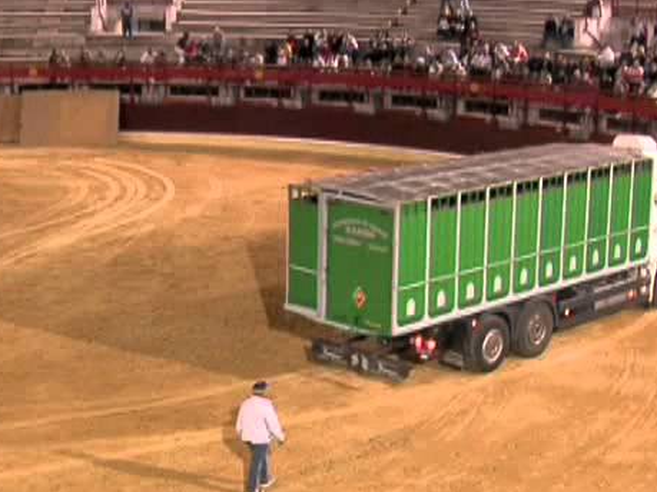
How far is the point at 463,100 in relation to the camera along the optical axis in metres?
40.7

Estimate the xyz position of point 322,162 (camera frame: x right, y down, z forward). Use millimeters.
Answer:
(-153, -2261, 39872)

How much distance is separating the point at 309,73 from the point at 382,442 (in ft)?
84.8

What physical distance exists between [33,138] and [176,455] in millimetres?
25804

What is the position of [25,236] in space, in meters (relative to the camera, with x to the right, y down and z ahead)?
(-6.07, -0.18, 29.70)

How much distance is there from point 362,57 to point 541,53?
5.27m

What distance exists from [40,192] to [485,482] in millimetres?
19954

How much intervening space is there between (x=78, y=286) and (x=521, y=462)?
35.1ft

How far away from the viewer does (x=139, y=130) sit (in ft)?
143

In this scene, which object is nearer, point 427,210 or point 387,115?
point 427,210

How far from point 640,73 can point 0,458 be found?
23281 mm

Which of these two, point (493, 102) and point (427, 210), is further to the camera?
point (493, 102)

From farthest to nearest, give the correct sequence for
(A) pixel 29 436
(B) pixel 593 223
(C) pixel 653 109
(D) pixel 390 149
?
(D) pixel 390 149
(C) pixel 653 109
(B) pixel 593 223
(A) pixel 29 436

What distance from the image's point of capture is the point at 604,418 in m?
19.1

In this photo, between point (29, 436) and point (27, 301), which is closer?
point (29, 436)

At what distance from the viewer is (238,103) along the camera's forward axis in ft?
143

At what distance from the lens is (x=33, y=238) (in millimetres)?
29571

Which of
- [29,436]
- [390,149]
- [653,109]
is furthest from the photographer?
[390,149]

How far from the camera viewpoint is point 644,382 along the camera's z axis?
20623mm

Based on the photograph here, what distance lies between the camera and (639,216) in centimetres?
2338

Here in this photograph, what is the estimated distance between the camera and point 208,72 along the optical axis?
144 feet

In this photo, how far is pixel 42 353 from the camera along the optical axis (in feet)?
71.6

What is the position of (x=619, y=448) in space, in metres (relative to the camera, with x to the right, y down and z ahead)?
(3.58, 2.50, 18.04)
